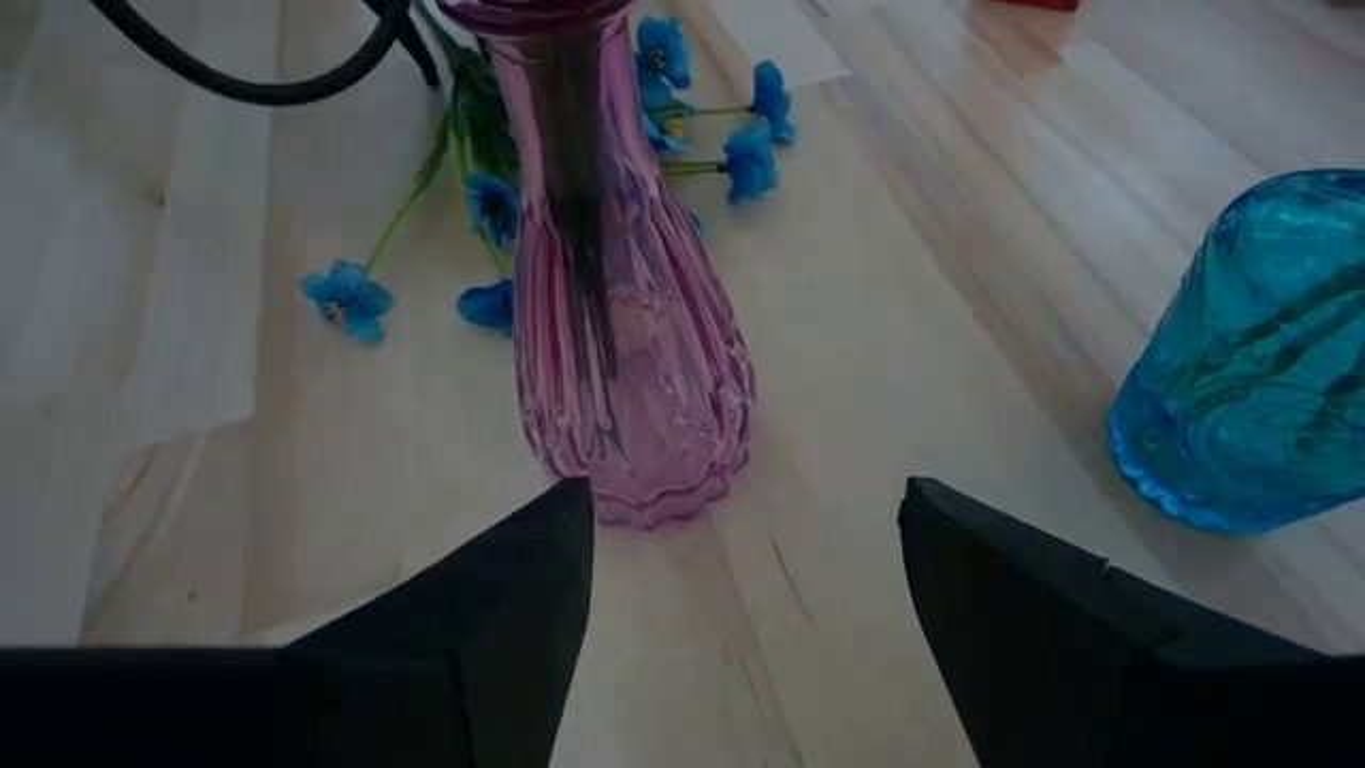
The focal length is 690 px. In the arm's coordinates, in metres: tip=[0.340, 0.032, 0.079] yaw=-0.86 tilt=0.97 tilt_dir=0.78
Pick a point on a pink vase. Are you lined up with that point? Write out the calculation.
Pink vase: at (632, 355)
Spot straight below the gripper: (762, 649)
Gap right in the picture ≈ -0.026 m
Gap up in the picture ≈ 0.050 m
Picture right, in the arm's axes = (cos(yaw), sin(yaw)) = (cos(-0.86), sin(-0.86)) = (0.652, -0.758)
Picture up, in the arm's axes = (-sin(yaw), cos(yaw)) = (0.758, 0.652)
Move = gap right × picture right + gap up × picture up = -0.026 × (0.652, -0.758) + 0.050 × (0.758, 0.652) = (0.021, 0.052) m
Target = tip + move = (0.340, 0.032) + (0.021, 0.052) = (0.361, 0.084) m
Distance to move = √(0.021² + 0.052²) = 0.056 m
Lined up (within 0.02 m)? 0.056 ≥ 0.02, so no
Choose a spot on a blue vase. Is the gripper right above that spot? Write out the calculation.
Blue vase: at (1240, 406)
Spot straight below the gripper: (762, 649)
Gap right in the picture ≈ 0.112 m
Gap up in the picture ≈ 0.038 m
Picture right, in the arm's axes = (cos(yaw), sin(yaw)) = (cos(-0.86), sin(-0.86)) = (0.652, -0.758)
Picture up, in the arm's axes = (-sin(yaw), cos(yaw)) = (0.758, 0.652)
Move = gap right × picture right + gap up × picture up = 0.112 × (0.652, -0.758) + 0.038 × (0.758, 0.652) = (0.102, -0.060) m
Target = tip + move = (0.340, 0.032) + (0.102, -0.060) = (0.442, -0.028) m
Distance to move = √(0.102² + (-0.060)²) = 0.118 m
Lined up (within 0.02 m)? 0.118 ≥ 0.02, so no
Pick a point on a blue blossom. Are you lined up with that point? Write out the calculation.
Blue blossom: at (352, 299)
Spot straight below the gripper: (762, 649)
Gap right in the picture ≈ -0.146 m
Gap up in the picture ≈ 0.129 m
Picture right, in the arm's axes = (cos(yaw), sin(yaw)) = (cos(-0.86), sin(-0.86)) = (0.652, -0.758)
Picture up, in the arm's axes = (-sin(yaw), cos(yaw)) = (0.758, 0.652)
Move = gap right × picture right + gap up × picture up = -0.146 × (0.652, -0.758) + 0.129 × (0.758, 0.652) = (0.003, 0.195) m
Target = tip + move = (0.340, 0.032) + (0.003, 0.195) = (0.343, 0.227) m
Distance to move = √(0.003² + 0.195²) = 0.195 m
Lined up (within 0.02 m)? 0.195 ≥ 0.02, so no
